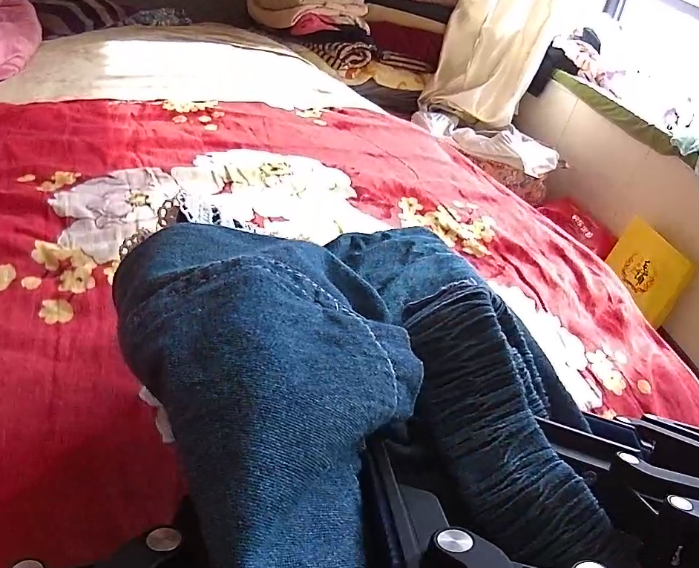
[request] what depth is point x=93, y=78 at
Give it in inches.
[reply] 28.0 in
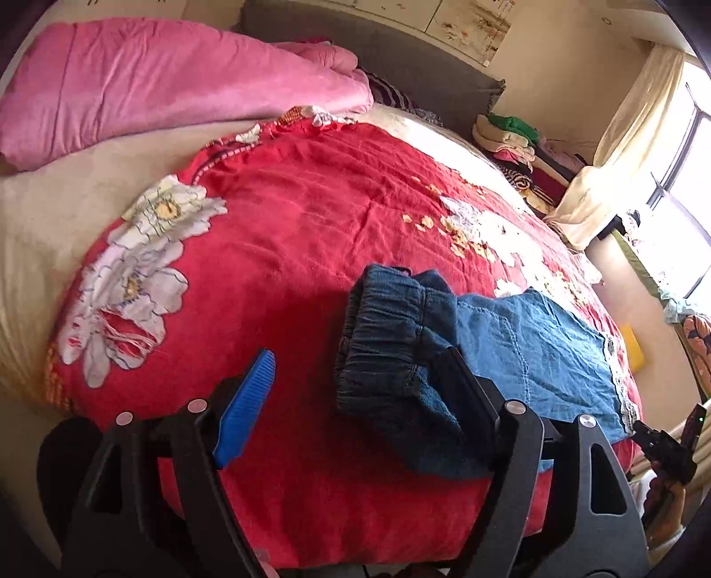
[request] what depth is point x=555, y=173 at
Give it in inches.
[reply] 57.8 in
